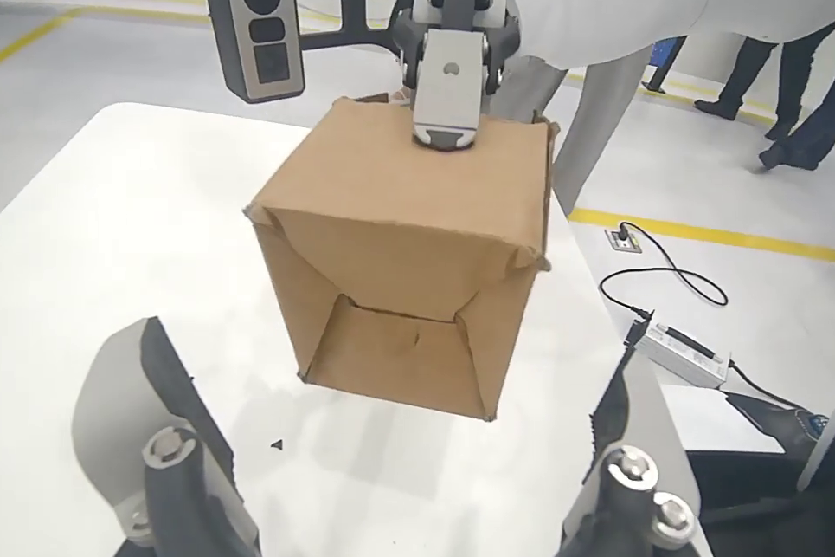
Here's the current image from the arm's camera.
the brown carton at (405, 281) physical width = 8 cm
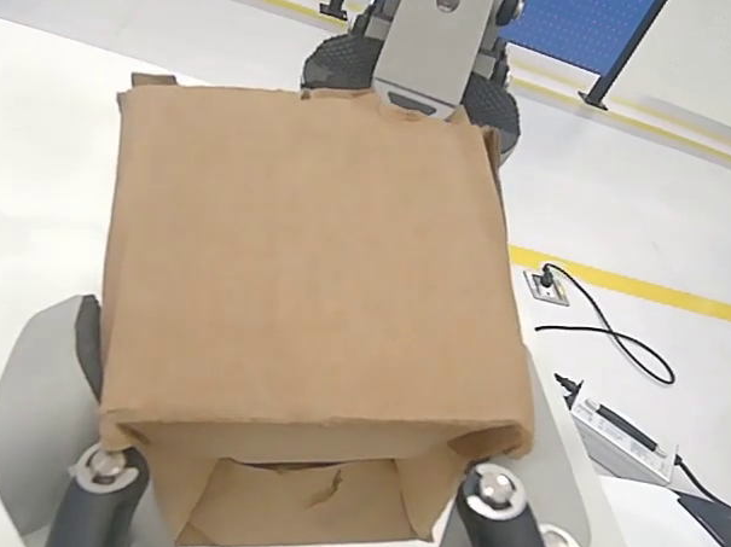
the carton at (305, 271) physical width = 7 cm
